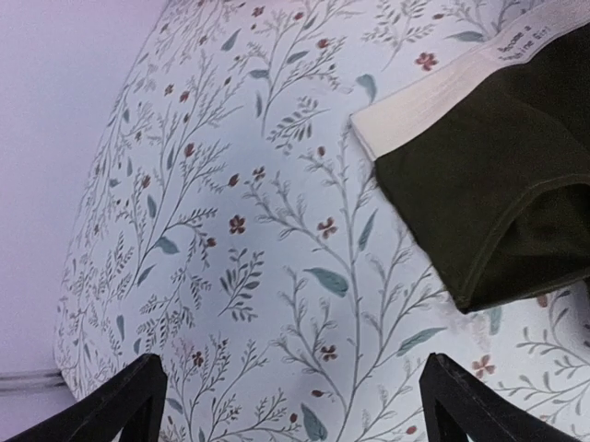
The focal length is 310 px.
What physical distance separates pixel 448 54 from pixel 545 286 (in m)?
0.171

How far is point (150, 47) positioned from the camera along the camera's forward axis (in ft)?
1.311

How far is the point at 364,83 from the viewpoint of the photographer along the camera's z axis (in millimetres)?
221

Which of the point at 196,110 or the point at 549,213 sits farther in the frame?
the point at 196,110

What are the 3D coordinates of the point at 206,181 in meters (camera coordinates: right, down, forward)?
(-0.080, -0.032, 0.283)

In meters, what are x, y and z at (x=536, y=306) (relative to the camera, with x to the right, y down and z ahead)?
(0.145, 0.053, 0.143)

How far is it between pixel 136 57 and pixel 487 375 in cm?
57.1

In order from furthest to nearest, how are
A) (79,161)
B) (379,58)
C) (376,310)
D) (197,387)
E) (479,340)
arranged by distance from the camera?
1. (79,161)
2. (197,387)
3. (379,58)
4. (376,310)
5. (479,340)

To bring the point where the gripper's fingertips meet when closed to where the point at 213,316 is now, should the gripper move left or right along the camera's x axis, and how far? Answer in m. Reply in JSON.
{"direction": "left", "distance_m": 0.068}

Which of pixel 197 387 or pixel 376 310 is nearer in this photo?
pixel 376 310

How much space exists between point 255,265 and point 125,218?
20.3 cm

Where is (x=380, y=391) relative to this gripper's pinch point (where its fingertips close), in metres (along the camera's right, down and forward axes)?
(0.058, 0.064, 0.086)

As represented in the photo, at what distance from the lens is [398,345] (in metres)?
0.180

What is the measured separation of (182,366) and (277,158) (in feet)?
0.694

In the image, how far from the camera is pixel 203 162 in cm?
28.8

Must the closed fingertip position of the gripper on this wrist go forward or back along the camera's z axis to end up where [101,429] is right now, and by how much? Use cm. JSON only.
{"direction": "back", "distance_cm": 3.9}

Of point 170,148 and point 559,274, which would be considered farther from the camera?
point 170,148

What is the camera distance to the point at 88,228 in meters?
0.394

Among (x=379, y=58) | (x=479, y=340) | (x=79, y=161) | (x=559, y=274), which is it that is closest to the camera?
(x=559, y=274)

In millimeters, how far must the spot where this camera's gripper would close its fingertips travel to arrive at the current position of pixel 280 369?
138

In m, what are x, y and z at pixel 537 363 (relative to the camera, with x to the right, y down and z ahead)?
(0.148, 0.088, 0.135)

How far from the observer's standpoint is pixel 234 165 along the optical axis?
0.880 feet

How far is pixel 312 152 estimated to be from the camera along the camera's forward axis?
233mm

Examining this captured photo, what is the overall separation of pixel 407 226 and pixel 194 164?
20.7 centimetres

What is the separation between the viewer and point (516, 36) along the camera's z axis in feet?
0.528

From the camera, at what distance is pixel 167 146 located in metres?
0.323

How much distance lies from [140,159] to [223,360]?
0.250 meters
